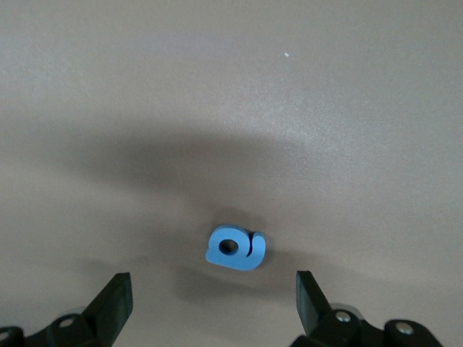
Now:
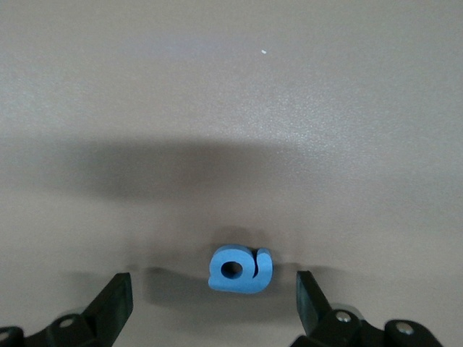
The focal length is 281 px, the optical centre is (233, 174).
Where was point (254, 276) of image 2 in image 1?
[247, 255]
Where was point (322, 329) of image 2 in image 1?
on the gripper
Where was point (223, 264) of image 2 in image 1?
[221, 241]
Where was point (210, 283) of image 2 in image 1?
[207, 257]
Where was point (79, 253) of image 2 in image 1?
[93, 213]
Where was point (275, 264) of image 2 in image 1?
[268, 247]
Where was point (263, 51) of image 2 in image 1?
[286, 54]
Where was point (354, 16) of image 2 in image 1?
[373, 34]
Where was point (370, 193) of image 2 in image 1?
[363, 196]
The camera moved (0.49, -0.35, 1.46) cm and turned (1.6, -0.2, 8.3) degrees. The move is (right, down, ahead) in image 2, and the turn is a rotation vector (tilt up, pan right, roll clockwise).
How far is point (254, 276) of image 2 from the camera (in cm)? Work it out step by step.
Match in image 1: (247, 255)
Lens distortion: small
Corrected for the turn = (247, 255) rotated by (-1.6, 0.2, -8.3) degrees = (260, 261)
Shift in y = 261 − 276 = -15 px
Pixels from centre = 261 − 174 = 87 px
Depth = (focal length × move down − pixels from centre × move ahead) / shift = (281 × (-0.35) − 87 × 1.46) / (-15) = (-98.35 − 127.02) / (-15) = -225.37 / (-15) = 15.0 cm
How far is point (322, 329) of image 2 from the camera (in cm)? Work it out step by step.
Match in image 1: it moves with the camera, so can't triangulate
Estimated depth ≈ 9.7 cm
